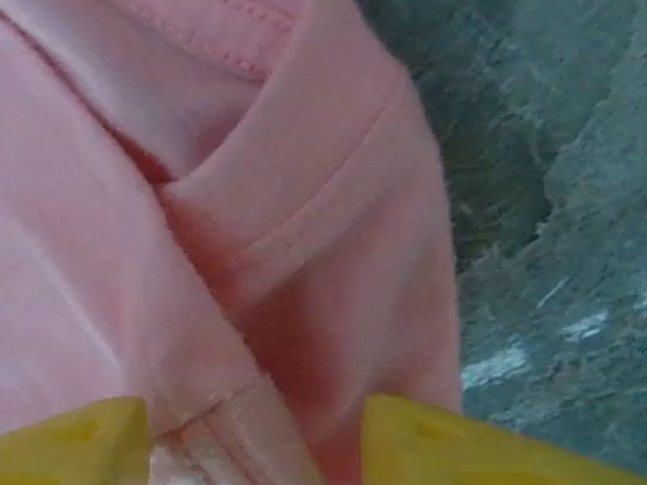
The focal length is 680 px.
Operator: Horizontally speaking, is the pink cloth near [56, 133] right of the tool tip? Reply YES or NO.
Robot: NO
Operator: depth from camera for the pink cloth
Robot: around 110 mm
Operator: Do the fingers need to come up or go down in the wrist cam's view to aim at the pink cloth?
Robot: up
